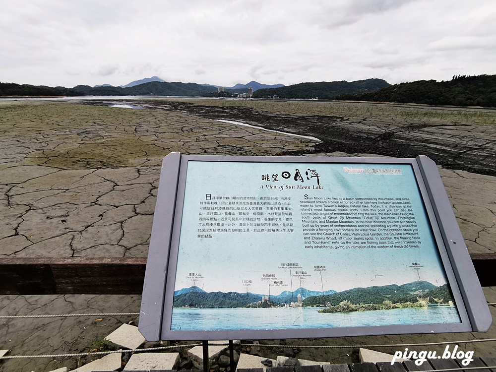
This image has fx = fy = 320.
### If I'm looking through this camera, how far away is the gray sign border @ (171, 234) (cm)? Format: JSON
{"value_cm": 105.1}

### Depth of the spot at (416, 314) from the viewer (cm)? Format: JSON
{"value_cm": 98.4}

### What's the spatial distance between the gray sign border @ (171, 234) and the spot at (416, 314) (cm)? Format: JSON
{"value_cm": 79.9}

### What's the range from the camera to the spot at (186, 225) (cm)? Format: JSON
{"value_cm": 108.1}

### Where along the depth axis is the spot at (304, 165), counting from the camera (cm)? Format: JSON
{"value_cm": 121.3}

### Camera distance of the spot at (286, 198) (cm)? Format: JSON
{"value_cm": 114.5}

